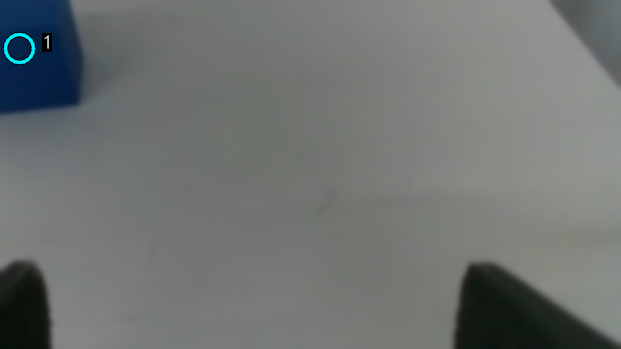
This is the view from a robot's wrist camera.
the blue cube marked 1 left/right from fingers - 107 millimeters left
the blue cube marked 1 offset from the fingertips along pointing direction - 232 millimeters
